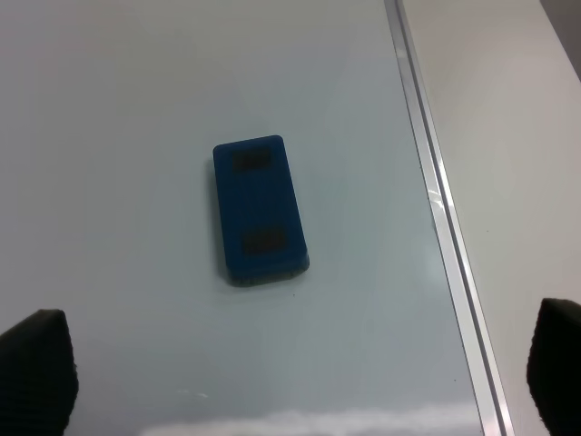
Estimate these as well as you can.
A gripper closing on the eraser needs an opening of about 55 millimeters.
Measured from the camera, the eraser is 398 millimeters away.
